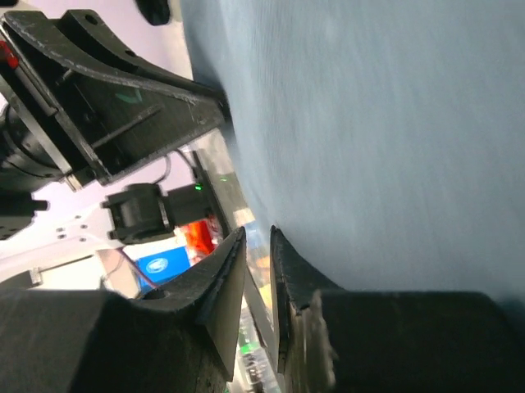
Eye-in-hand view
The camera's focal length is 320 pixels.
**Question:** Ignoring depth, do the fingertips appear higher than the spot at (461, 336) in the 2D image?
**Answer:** Yes.

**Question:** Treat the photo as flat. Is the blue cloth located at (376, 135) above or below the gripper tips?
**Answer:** In the photo, the blue cloth located at (376, 135) is above the gripper tips.

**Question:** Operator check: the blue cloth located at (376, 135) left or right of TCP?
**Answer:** Right, that's it.

